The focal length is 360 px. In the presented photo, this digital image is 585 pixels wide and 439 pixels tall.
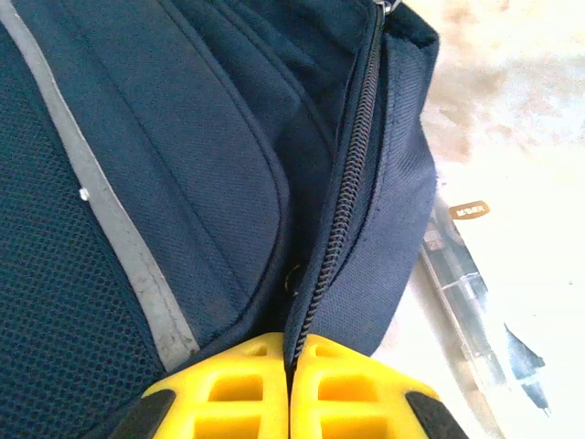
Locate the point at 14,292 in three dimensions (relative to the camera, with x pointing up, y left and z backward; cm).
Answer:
(-2.0, 7.9, -10.3)

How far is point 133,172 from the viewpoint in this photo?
0.115 meters

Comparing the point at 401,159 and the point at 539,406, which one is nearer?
the point at 401,159

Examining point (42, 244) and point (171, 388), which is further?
point (42, 244)

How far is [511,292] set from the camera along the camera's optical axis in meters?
0.173

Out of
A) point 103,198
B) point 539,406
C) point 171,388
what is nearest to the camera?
point 171,388

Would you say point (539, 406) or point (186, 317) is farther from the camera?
point (539, 406)

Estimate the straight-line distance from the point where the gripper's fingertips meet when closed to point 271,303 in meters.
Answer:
0.015

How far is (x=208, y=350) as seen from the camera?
0.304ft

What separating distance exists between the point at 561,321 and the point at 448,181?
0.087 metres

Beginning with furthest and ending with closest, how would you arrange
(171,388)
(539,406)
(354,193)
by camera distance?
(539,406), (354,193), (171,388)

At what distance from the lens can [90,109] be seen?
0.124 m

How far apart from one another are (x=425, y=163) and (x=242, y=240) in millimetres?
66

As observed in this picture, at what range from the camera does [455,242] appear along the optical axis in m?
0.177

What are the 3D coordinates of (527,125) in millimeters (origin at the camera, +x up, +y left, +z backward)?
(61, -151, -223)

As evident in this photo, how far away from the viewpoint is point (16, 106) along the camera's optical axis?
0.422ft

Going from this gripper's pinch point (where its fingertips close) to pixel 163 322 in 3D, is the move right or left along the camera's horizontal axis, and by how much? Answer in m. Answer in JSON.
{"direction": "left", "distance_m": 0.035}

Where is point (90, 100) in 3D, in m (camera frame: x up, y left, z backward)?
(0.043, 0.069, -0.126)

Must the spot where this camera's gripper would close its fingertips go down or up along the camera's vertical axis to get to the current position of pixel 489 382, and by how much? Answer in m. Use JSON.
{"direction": "down", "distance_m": 0.036}

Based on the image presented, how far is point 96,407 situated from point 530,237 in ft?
0.681

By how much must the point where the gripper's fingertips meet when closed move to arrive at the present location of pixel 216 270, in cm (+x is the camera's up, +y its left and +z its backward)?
(2.0, 2.1, -1.0)

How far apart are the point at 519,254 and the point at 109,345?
19.1 cm

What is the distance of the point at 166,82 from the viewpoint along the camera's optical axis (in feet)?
0.421

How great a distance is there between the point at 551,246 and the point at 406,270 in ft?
0.391

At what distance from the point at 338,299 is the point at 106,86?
0.110 m

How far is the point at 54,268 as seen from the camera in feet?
0.347

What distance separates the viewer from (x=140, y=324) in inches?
3.93
